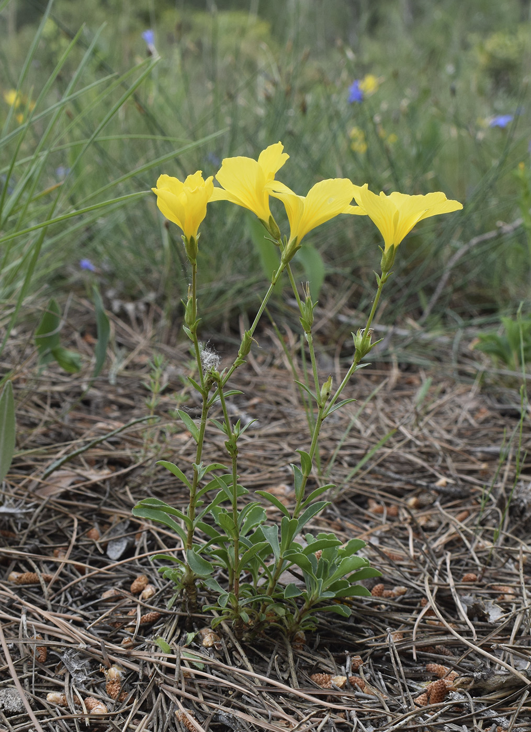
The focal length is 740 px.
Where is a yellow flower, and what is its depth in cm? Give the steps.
Location: (400, 210)
Endpoints: (364, 212), (462, 207)
Apparent size = √((462 - 364)² + (212 - 207)²) = 98 px
True size ≈ 3.1 cm
Depth = focal length · true size / apparent size = 740 · 3.1 / 98 = 23.4 cm
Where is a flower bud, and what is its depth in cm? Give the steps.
Location: (307, 310)
Endpoints: (307, 332), (308, 283)
Apparent size = √((308 - 307)² + (332 - 283)²) = 49 px
True size ≈ 1.6 cm
Depth = focal length · true size / apparent size = 740 · 1.6 / 49 = 24.2 cm
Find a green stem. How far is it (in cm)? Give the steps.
Location: (235, 489)
Endpoints: (219, 379), (237, 598)
Apparent size = √((237 - 219)² + (598 - 379)²) = 220 px
True size ≈ 7.2 cm
Depth = focal length · true size / apparent size = 740 · 7.2 / 220 = 24.2 cm
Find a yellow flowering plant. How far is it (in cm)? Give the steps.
Location: (217, 482)
Endpoints: (239, 636), (279, 142)
Apparent size = √((279 - 239)² + (636 - 142)²) = 496 px
True size ≈ 17.6 cm
Depth = focal length · true size / apparent size = 740 · 17.6 / 496 = 26.3 cm
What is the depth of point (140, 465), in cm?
37.8
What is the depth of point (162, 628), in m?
0.282
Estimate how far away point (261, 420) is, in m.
0.457
